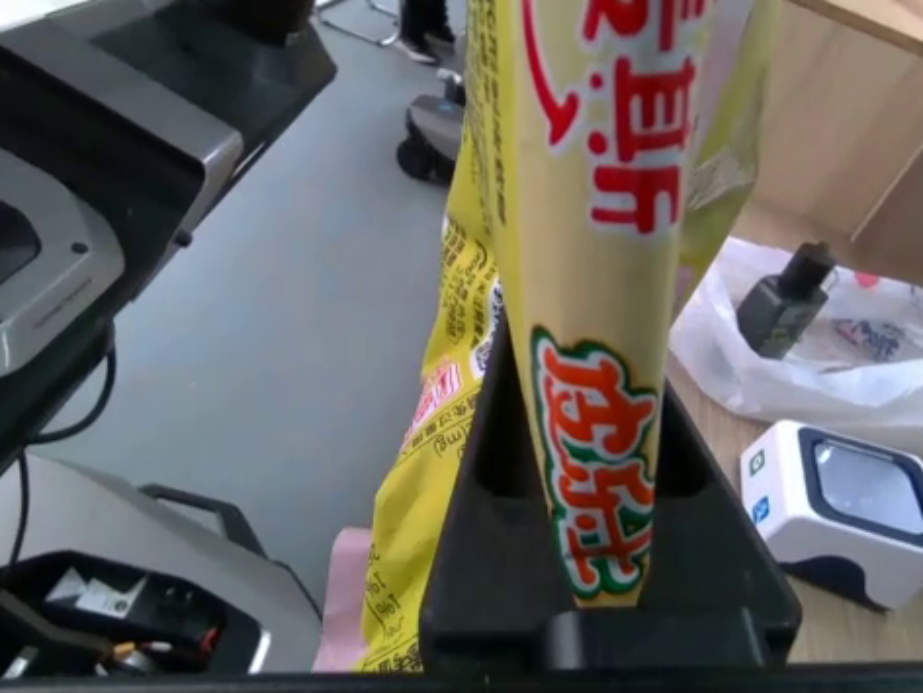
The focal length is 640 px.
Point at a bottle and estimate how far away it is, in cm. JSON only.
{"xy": [777, 310], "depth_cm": 51.9}
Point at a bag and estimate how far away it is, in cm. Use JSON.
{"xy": [904, 372], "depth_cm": 54.1}
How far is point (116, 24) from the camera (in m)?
0.410
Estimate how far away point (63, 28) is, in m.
0.379
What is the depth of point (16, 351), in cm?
26.9
